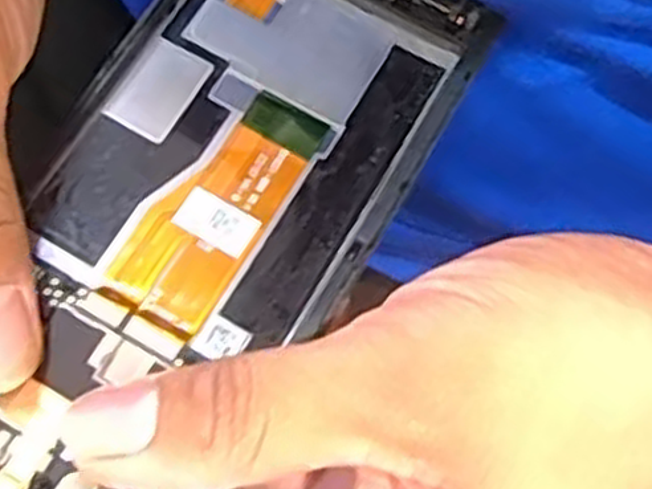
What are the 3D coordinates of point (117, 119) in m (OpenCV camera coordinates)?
(-0.047, -0.028, 0.214)

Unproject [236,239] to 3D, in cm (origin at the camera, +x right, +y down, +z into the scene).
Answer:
(-1.9, -0.1, 20.6)

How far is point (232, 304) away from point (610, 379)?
77 mm

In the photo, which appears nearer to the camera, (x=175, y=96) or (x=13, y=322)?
(x=13, y=322)

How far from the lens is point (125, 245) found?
0.203 metres

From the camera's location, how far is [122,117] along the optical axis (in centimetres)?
21.4

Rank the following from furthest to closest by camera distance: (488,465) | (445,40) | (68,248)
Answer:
1. (445,40)
2. (68,248)
3. (488,465)

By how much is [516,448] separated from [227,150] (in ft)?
0.303

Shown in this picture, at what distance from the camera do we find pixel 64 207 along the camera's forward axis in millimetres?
204

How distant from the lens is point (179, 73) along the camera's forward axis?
0.220 m

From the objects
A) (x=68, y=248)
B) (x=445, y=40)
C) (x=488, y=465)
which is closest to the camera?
(x=488, y=465)

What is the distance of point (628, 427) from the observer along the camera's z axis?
161 mm

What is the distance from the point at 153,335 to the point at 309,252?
39 mm

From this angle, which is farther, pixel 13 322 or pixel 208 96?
pixel 208 96

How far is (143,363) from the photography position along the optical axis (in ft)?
0.627

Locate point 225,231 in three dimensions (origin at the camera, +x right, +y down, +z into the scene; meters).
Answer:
(-0.022, -0.003, 0.207)

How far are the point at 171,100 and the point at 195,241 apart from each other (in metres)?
0.036

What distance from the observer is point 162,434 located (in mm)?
170

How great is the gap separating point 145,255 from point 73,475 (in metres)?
0.048

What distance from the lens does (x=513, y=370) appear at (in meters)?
0.161

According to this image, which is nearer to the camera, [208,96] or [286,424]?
[286,424]

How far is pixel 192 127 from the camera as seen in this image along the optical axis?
21.5cm

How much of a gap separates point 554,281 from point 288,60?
0.291 ft
